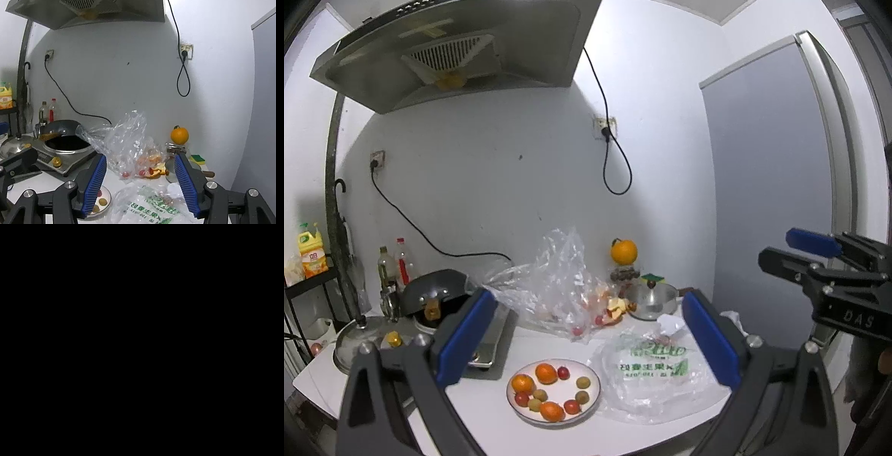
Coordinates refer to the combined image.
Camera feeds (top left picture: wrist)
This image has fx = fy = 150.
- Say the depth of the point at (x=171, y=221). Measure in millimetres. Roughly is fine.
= 353
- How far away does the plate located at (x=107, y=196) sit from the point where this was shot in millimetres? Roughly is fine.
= 443
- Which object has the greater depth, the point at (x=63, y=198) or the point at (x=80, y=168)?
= point at (x=80, y=168)
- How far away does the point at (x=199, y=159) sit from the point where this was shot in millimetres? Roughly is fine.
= 791
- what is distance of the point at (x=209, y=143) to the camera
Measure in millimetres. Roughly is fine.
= 832
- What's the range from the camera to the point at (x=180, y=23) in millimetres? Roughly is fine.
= 790
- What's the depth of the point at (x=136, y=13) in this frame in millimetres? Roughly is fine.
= 794
